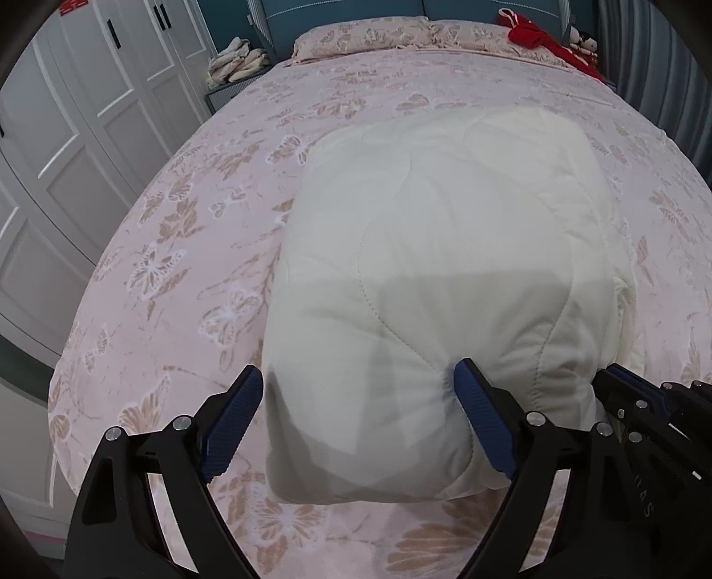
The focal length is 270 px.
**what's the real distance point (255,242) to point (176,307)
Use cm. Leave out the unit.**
12.1

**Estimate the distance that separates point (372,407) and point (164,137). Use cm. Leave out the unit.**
162.0

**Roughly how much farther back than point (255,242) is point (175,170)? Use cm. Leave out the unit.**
18.1

